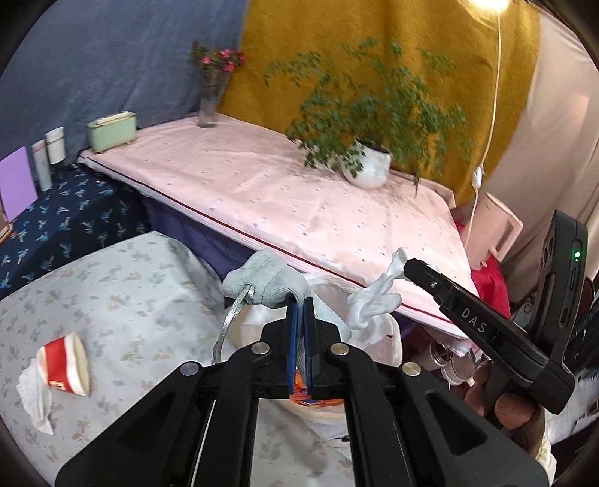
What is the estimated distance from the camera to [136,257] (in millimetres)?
348

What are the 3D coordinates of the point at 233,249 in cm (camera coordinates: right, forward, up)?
(-20.5, 68.9, -1.9)

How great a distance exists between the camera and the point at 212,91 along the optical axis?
821 mm

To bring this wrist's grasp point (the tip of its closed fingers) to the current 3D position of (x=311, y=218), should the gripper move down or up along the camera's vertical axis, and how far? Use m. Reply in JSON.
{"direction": "up", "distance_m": 0.090}

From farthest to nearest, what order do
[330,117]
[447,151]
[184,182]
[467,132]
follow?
[447,151], [467,132], [330,117], [184,182]

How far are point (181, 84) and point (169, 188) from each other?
76.7 cm

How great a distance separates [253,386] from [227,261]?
71.1 cm

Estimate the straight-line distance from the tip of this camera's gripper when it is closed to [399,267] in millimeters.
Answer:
114

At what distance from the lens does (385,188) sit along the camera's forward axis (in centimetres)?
77.3

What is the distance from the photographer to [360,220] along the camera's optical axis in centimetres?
55.5

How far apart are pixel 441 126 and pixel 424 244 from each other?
13.47 inches

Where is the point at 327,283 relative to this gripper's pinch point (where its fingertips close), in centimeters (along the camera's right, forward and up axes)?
(4.9, 28.0, -3.9)

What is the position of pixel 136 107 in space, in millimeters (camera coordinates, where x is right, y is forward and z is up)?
(-718, 682, 592)

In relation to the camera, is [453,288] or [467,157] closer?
[453,288]

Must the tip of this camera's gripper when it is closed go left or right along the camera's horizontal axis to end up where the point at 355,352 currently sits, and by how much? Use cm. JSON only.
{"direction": "right", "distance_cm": 2.0}

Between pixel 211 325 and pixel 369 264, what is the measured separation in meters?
0.303

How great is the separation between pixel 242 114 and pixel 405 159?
2.847 ft

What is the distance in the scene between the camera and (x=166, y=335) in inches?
10.48

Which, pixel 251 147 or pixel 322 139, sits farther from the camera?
pixel 251 147

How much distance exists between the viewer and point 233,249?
69.0cm

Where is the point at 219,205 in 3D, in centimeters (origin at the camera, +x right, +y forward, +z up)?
(-16.5, 44.8, 7.7)

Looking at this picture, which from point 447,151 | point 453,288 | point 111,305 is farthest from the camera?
point 447,151

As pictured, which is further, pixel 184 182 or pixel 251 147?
pixel 251 147

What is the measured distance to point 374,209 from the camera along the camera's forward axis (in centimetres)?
62.2

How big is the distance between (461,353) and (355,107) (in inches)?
28.02

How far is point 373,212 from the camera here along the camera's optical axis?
23.88 inches

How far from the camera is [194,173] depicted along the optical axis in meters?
0.552
